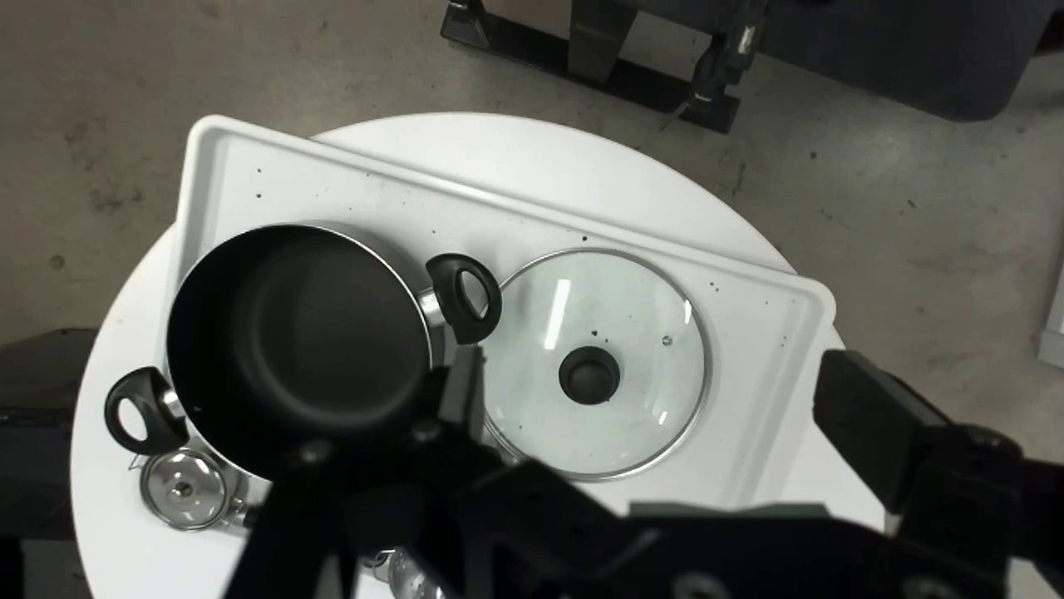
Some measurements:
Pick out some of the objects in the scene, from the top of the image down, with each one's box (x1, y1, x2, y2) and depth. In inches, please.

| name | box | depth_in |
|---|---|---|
| white plastic tray | [167, 116, 835, 511] | 24.1 |
| black cooking pot | [104, 223, 501, 479] | 25.9 |
| glass pot lid | [481, 250, 709, 479] | 23.5 |
| glass pot lid | [140, 448, 234, 530] | 26.8 |

